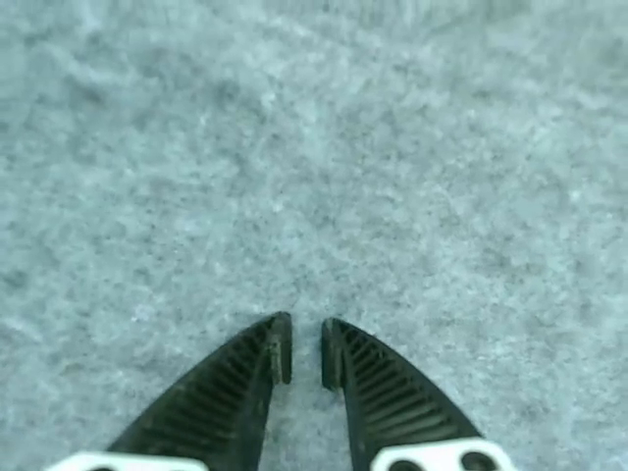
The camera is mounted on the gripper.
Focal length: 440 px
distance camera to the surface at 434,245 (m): 0.114
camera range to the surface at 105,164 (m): 0.109
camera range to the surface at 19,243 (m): 0.113
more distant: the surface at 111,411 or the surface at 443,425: surface at 111,411
